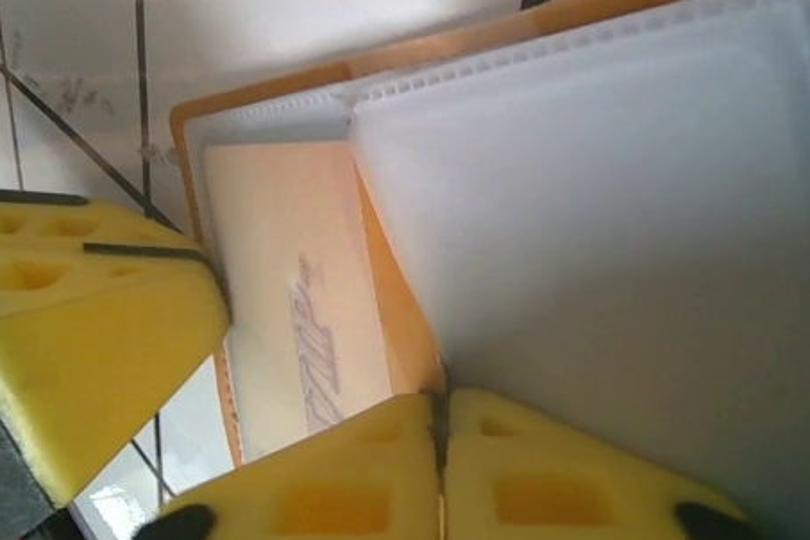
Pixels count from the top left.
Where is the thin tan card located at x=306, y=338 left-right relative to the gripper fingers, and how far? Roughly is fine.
2 cm left
